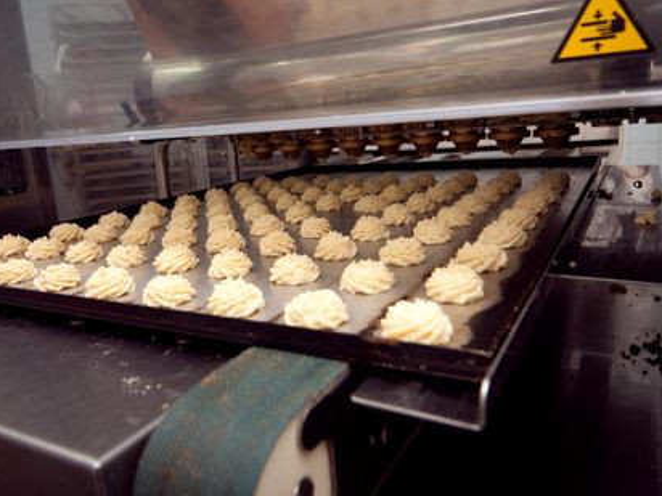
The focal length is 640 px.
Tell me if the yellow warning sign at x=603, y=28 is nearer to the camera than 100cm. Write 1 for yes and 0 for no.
1
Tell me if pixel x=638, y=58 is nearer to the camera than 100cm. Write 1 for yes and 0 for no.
1
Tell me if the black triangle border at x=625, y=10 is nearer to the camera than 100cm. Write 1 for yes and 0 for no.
1
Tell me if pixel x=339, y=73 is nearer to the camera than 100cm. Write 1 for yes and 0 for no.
1
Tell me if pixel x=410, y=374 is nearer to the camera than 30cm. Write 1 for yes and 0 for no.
0
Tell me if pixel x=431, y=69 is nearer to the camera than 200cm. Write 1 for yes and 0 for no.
1
